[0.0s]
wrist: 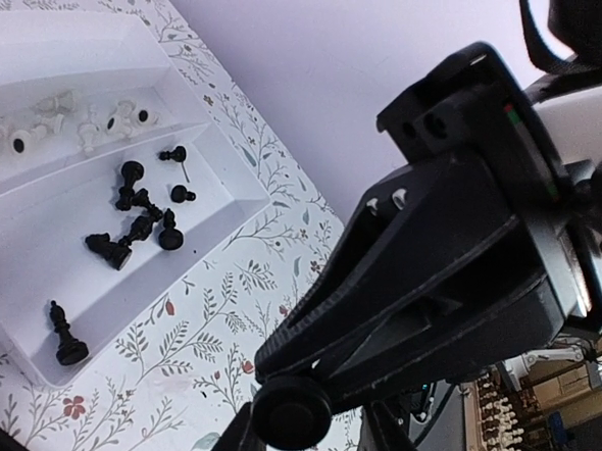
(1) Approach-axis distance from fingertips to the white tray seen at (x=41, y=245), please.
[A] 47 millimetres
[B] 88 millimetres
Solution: [B] 88 millimetres
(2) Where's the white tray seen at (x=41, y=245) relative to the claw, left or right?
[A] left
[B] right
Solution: [A] left
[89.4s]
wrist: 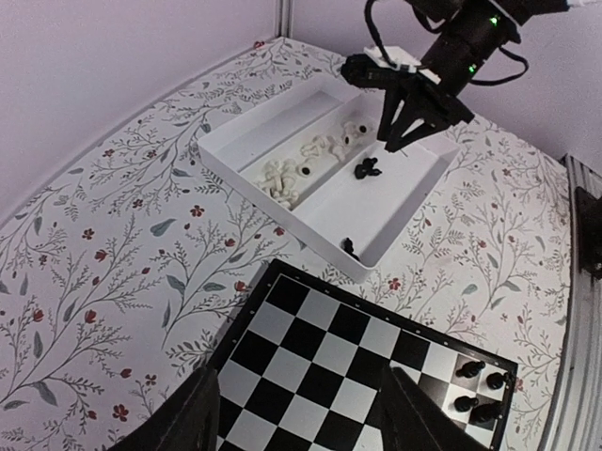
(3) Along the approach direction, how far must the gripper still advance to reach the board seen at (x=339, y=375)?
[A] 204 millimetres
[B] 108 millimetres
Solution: [B] 108 millimetres
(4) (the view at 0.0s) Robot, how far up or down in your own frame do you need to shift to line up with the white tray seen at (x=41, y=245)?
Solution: 11 millimetres up.
